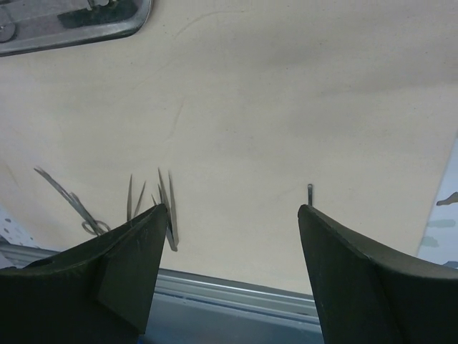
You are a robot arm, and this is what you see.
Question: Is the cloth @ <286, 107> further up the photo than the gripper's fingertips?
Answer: yes

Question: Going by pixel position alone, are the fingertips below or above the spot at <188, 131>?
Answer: below

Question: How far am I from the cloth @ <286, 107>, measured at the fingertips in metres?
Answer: 0.102

